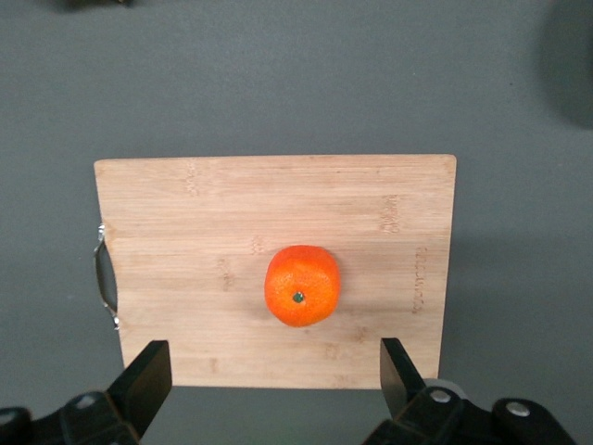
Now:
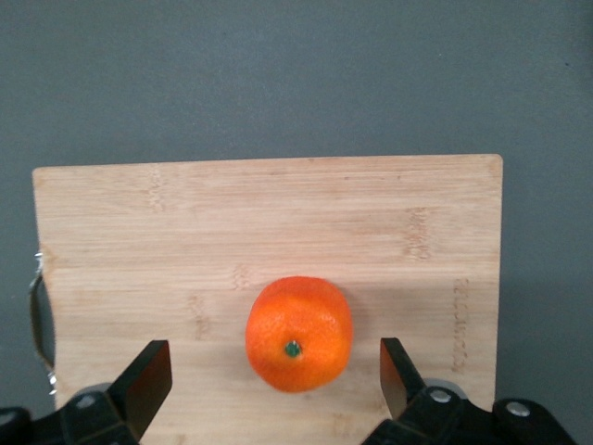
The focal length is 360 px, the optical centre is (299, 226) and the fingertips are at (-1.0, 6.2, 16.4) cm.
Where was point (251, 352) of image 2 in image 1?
[269, 299]
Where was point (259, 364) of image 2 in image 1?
[275, 308]
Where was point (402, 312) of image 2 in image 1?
[377, 271]
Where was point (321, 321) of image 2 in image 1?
[318, 278]
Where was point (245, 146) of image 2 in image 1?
[259, 144]
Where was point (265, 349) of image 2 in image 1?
[279, 297]
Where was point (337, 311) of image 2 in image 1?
[329, 271]
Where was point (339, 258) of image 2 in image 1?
[332, 231]
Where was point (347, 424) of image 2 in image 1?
[335, 350]
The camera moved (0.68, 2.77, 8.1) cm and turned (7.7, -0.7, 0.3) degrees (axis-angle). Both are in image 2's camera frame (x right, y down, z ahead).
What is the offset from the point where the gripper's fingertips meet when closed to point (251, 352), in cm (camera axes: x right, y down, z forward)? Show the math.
Same point in image 1: (269, 299)
Lens distortion: small
Corrected for the turn = (269, 299) rotated by (-7.7, 0.7, -0.3) degrees = (273, 351)
Parallax in x = 273 - 251 = 22 px
Pixels from centre = 273 - 299 = -26 px
Depth = (focal length * move right - pixels from centre * move ahead) / parallax = (360 * 0.68 - (-26) * 8.1) / 22 = (244.8 - (-210.6)) / 22 = 455.4 / 22 = 20.7 cm
Right of the camera = (x - centre x) * depth / focal length = (251 - 299) * 20.7 / 360 = -2.8 cm
Down from the camera = (y - centre y) * depth / focal length = (352 - 226) * 20.7 / 360 = 7.2 cm
From the fingertips = (right, down, depth) - fingertips = (-2.8, 7.2, 20.7) - (-1.0, 6.2, 16.4) = (-1.8, 1.0, 4.3) cm
Is that point where the fingertips would close? no
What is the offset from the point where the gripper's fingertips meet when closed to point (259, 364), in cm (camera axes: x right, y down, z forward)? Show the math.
Same point in image 1: (275, 308)
Lens distortion: small
Corrected for the turn = (275, 308) rotated by (-7.7, 0.7, -0.3) degrees = (279, 361)
Parallax in x = 279 - 259 = 20 px
Pixels from centre = 279 - 299 = -20 px
Depth = (focal length * move right - pixels from centre * move ahead) / parallax = (360 * 0.68 - (-20) * 8.1) / 20 = (244.8 - (-162)) / 20 = 406.8 / 20 = 20.3 cm
Right of the camera = (x - centre x) * depth / focal length = (259 - 299) * 20.3 / 360 = -2.3 cm
Down from the camera = (y - centre y) * depth / focal length = (364 - 226) * 20.3 / 360 = 7.8 cm
From the fingertips = (right, down, depth) - fingertips = (-2.3, 7.8, 20.3) - (-1.0, 6.2, 16.4) = (-1.3, 1.6, 3.9) cm
Is that point where the fingertips would close? no
